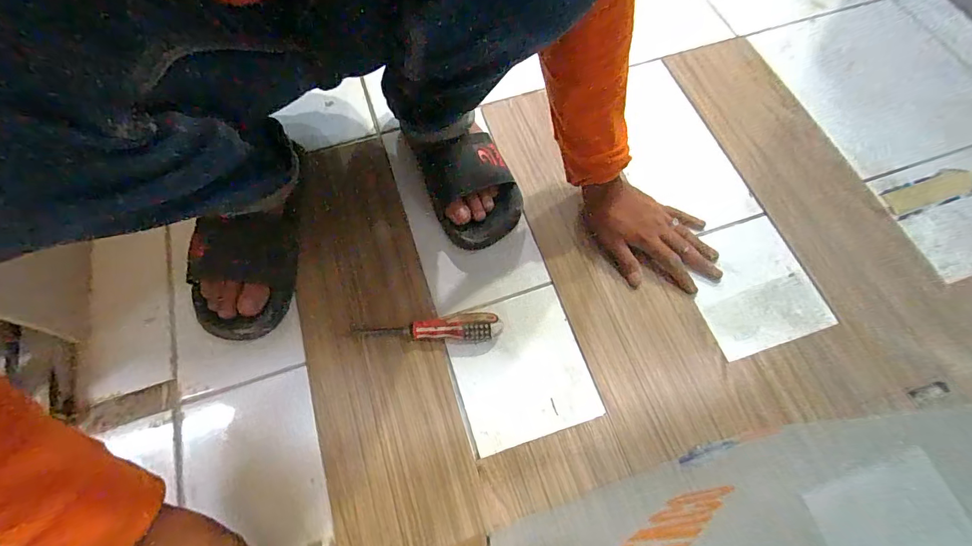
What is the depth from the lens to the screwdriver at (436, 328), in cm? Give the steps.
Edges: (353, 327), (500, 326)
Real size across the line of sight ~ 17.2 cm
Size in the image = sqrt((500 - 353)**2 + (327 - 326)**2) = 147 px
Focal length ~ 430 px
Depth = focal length * real size / size in the image = 430 * 17.2 / 147 = 50.3 cm
